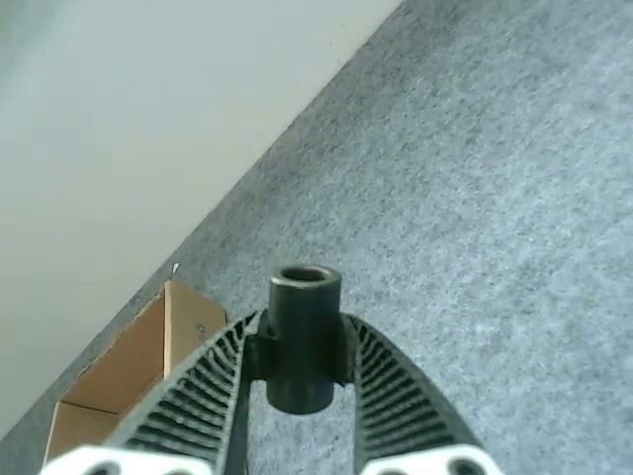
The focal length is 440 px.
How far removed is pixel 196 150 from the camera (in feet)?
1.398

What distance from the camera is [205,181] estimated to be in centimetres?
44.6

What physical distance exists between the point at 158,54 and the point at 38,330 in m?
0.329

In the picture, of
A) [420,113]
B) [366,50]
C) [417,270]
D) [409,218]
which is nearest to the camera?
[417,270]

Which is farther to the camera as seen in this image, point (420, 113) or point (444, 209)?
point (420, 113)

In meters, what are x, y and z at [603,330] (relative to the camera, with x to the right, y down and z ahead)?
(0.102, 0.034, 0.164)

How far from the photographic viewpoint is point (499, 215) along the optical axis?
220 millimetres

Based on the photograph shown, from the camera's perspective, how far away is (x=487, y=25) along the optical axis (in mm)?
301

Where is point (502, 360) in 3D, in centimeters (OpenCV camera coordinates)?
(7.2, 5.0, 18.4)

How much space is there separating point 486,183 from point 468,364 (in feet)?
0.315

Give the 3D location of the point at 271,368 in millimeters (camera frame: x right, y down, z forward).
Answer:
(-15, 34, 117)

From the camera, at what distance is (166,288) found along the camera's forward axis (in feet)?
1.055

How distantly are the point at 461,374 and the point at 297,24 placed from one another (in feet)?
1.061

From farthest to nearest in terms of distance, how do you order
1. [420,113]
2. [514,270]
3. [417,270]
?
[420,113]
[417,270]
[514,270]

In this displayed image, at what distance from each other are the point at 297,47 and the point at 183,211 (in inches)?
7.69

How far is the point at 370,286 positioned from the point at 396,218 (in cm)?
4.5

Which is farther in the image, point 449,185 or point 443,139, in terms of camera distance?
point 443,139

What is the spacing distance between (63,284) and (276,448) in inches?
13.27

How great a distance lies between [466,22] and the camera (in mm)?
319

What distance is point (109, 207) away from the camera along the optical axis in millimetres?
434

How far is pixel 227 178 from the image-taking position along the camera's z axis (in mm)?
451

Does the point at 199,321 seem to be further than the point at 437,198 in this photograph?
Yes

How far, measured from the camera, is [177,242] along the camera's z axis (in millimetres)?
477
